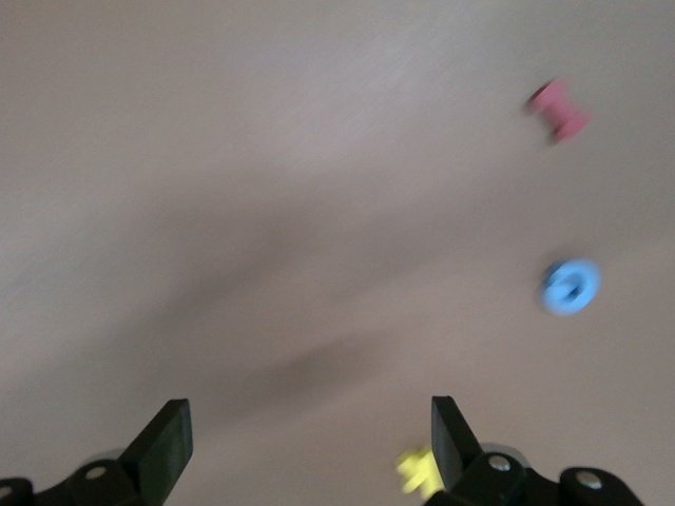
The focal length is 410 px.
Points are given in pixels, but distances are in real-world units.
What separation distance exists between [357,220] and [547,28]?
14.8 centimetres

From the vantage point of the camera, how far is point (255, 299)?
0.239 m

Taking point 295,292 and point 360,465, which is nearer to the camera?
point 295,292

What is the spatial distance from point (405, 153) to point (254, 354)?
5.83 inches

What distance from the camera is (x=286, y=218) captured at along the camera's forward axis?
0.230 m

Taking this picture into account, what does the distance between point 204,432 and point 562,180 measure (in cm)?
27.0

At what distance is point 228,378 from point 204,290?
0.058m

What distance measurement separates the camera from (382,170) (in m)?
0.230

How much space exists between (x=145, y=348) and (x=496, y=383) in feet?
0.732

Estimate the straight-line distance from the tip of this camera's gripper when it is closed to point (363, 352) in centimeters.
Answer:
9.5

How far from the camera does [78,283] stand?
225mm

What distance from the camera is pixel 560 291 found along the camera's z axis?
25.9cm

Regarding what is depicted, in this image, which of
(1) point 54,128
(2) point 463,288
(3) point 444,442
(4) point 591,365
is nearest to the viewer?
(3) point 444,442

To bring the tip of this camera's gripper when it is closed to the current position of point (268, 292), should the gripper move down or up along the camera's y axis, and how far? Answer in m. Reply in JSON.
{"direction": "up", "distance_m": 0.038}

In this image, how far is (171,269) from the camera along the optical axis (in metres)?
0.229

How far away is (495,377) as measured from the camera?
0.885ft

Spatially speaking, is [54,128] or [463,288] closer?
[54,128]

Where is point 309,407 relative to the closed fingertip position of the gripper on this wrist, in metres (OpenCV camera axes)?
(-0.009, 0.038, 0.096)

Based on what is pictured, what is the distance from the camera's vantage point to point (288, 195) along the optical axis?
228 millimetres

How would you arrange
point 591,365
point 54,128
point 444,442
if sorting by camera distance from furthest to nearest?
point 591,365 → point 54,128 → point 444,442

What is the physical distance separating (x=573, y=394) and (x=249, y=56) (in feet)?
0.974

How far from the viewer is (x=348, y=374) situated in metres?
0.257

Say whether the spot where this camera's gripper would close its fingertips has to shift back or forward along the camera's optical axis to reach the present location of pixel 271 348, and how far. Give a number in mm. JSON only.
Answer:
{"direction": "forward", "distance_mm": 84}

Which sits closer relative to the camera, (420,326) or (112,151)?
(112,151)

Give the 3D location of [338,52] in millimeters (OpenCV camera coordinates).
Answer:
(-1, -106, 213)

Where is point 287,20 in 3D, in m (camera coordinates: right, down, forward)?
(-0.027, -0.120, 0.207)

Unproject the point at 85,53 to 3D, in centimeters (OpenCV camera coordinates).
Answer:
(-12.5, -10.0, 19.9)
